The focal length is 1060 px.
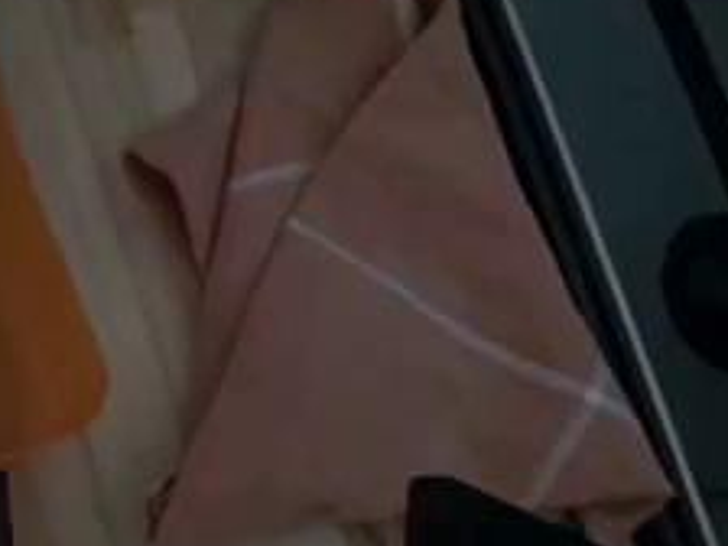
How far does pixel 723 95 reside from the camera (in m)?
1.795

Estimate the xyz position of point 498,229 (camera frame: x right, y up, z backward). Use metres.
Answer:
(0.055, 0.018, -0.484)

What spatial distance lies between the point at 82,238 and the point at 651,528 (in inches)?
10.62

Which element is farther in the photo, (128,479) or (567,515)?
(567,515)

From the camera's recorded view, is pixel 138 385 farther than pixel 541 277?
No

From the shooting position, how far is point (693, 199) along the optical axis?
5.606 ft

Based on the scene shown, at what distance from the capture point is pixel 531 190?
50.9 centimetres

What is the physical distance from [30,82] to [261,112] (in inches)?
3.91

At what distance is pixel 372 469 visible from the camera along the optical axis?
41.3cm

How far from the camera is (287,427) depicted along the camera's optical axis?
401mm

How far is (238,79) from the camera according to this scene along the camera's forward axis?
471 millimetres

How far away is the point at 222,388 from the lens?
398 mm

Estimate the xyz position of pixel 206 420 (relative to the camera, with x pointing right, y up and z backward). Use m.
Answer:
(-0.059, -0.055, -0.389)

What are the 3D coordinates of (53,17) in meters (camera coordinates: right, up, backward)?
(-0.135, 0.112, -0.451)

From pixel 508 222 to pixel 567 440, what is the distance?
0.097 meters

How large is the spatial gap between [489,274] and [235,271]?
0.375 feet

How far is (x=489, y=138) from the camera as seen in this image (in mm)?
499

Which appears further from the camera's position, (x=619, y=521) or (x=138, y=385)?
(x=619, y=521)

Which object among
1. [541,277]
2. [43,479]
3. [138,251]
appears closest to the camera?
[43,479]

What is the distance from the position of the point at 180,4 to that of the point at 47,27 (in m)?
0.063

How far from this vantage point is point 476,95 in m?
0.501

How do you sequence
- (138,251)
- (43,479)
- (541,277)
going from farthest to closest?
(541,277)
(138,251)
(43,479)

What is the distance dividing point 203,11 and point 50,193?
0.117 meters
